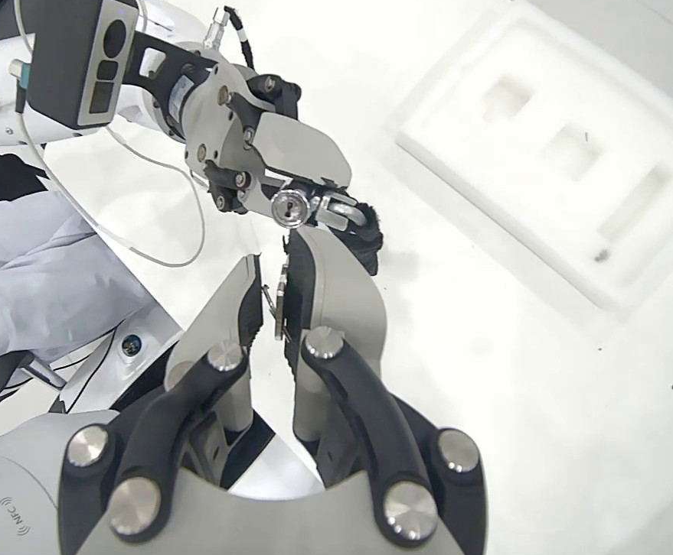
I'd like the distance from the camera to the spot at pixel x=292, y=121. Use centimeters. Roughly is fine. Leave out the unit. 20
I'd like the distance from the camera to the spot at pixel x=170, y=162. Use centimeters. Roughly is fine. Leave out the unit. 50
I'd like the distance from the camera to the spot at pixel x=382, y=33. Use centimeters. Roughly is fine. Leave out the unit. 47
